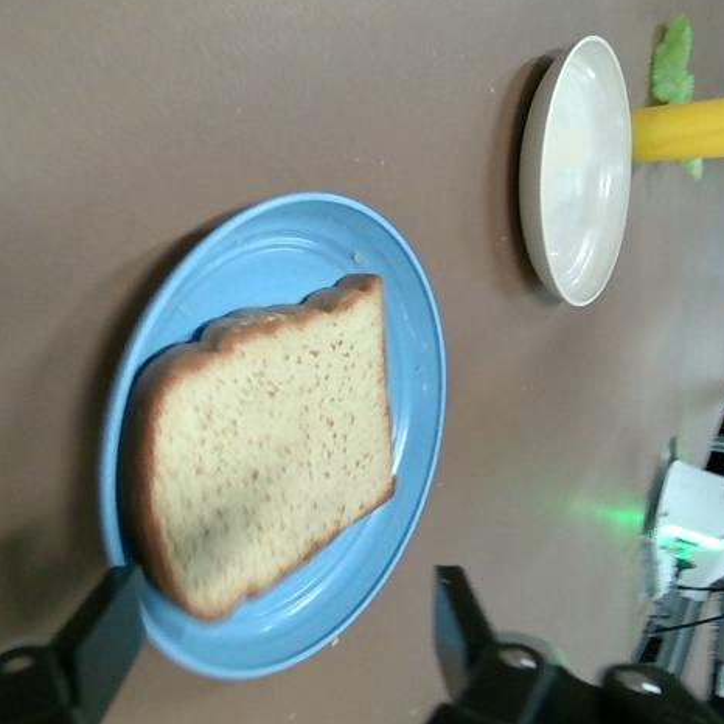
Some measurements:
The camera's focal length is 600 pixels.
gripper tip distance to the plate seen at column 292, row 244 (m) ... 0.147
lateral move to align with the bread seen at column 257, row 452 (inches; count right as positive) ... -0.7
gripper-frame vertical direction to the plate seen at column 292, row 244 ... up
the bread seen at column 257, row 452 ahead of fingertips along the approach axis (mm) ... 71
